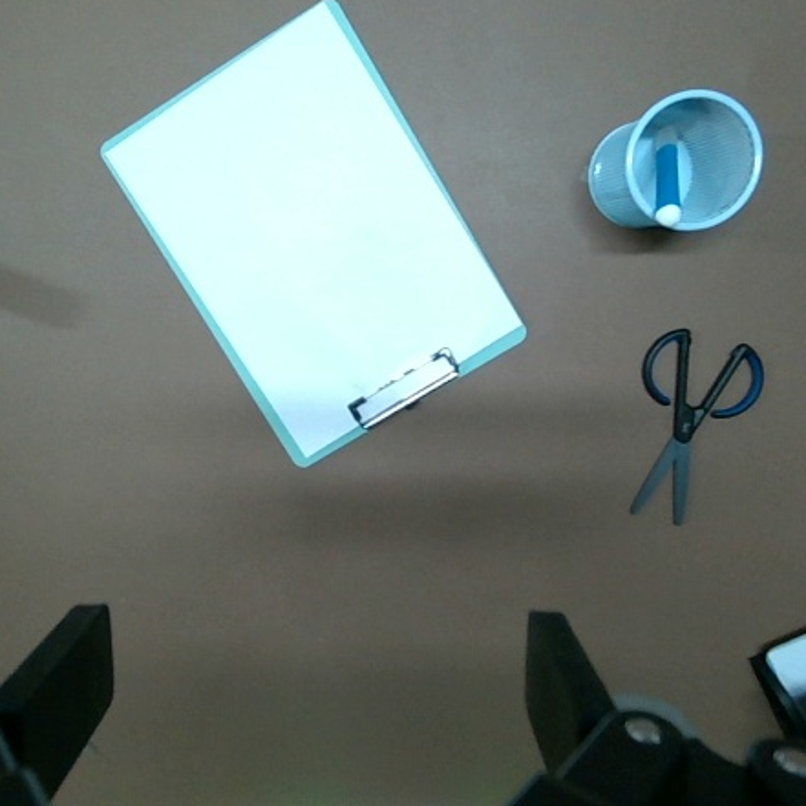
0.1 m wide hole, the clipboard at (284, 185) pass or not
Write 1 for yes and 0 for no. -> 0
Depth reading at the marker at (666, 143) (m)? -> 0.523 m
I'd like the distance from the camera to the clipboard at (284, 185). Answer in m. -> 0.564 m
